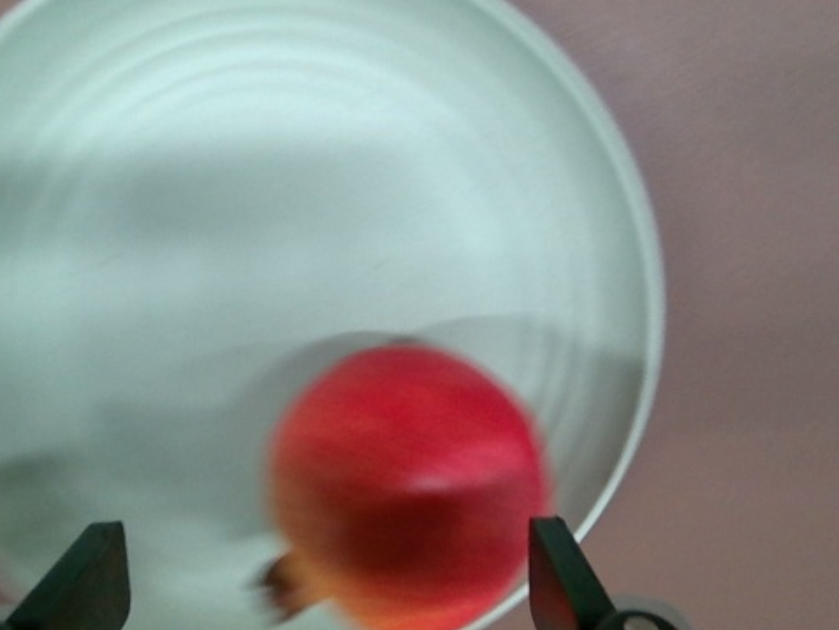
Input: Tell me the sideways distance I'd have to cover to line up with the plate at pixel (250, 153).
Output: Around 2.6 cm to the left.
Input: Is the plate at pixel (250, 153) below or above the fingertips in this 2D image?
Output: The plate at pixel (250, 153) appears above the fingertips in the 2D image.
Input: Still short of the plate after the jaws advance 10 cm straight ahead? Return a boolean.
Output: false
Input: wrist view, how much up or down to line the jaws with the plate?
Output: Nudge it 9.4 cm up.
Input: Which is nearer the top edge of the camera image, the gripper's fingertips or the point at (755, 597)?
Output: The gripper's fingertips are closer to the top edge than the point at (755, 597).
